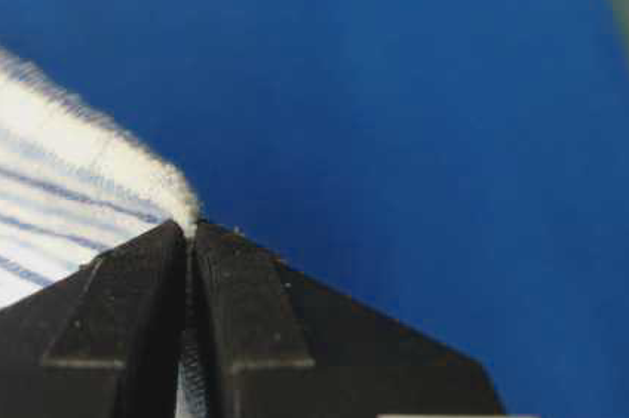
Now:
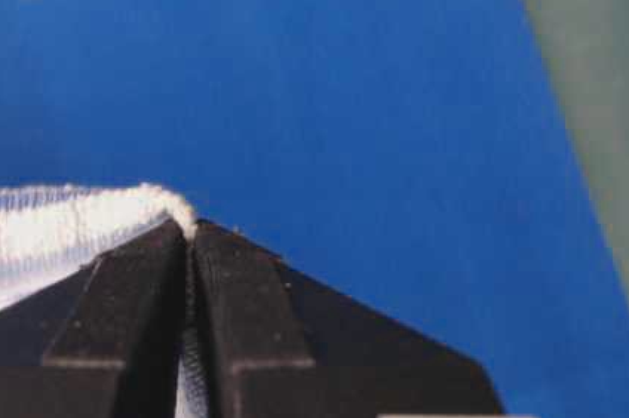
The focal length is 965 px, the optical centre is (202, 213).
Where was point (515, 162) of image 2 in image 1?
[624, 194]
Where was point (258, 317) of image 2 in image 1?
on the gripper
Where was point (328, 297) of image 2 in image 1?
on the gripper
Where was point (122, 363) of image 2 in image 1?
on the gripper
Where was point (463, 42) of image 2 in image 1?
[572, 87]
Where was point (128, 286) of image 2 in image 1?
on the gripper
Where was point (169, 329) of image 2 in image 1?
on the gripper
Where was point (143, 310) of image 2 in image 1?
on the gripper
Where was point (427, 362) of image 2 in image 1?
on the gripper
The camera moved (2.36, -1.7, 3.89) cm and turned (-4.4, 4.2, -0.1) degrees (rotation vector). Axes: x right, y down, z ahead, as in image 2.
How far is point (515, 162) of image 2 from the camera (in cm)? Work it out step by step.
Same point in image 1: (624, 194)
Lens distortion: small
Corrected for the turn = (624, 194) rotated by (4.4, -4.2, 0.1) degrees = (544, 122)
Disparity in y = 122 − 162 = -40 px
Pixels from centre = 122 − 213 = -91 px
Depth = (focal length × move down − pixels from centre × move ahead) ÷ disparity = (965 × (-1.7) − (-91) × 3.89) ÷ (-40) = (-1640.5 − (-353.99)) ÷ (-40) = -1286.51 ÷ (-40) = 32.2 cm
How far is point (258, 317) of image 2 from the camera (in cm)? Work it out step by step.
Same point in image 1: it moves with the camera, so can't triangulate
Depth by eye ≈ 10.3 cm
